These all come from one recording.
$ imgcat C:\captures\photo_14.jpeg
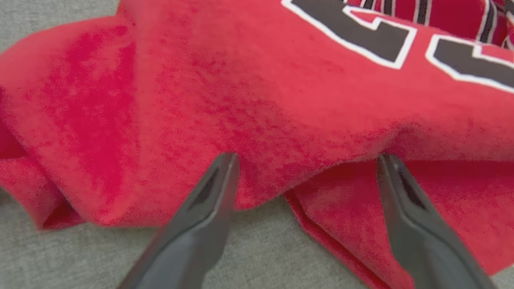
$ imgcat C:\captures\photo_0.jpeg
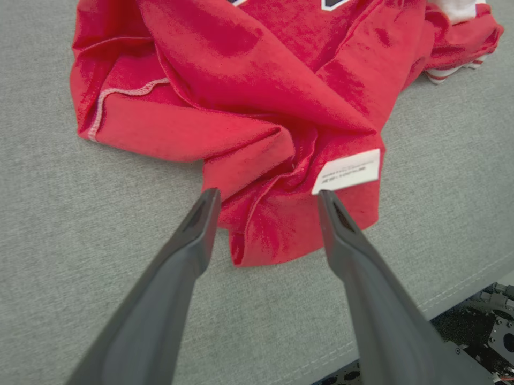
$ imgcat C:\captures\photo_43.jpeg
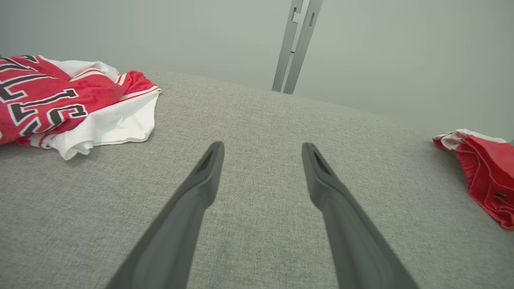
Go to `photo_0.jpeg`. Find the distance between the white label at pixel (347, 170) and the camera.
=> 12.9 cm.
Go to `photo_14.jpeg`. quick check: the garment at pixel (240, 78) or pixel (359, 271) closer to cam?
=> The garment at pixel (240, 78).
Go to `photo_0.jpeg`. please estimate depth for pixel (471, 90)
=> 22.5 cm.
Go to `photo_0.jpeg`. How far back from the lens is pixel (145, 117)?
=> 15.3 cm.
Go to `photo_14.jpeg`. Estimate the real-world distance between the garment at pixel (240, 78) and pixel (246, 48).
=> 0.9 cm.
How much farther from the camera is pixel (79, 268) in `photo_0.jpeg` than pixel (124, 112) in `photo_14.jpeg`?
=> 3.2 cm.
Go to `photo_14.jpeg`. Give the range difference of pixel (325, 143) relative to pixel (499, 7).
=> -4.3 cm.
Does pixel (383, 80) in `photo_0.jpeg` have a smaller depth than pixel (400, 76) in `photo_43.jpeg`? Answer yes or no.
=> Yes.
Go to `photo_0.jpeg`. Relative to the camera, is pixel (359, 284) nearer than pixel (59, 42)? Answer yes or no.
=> Yes.
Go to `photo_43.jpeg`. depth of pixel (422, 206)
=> 21.5 cm.
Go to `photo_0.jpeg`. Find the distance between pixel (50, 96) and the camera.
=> 17.7 cm.
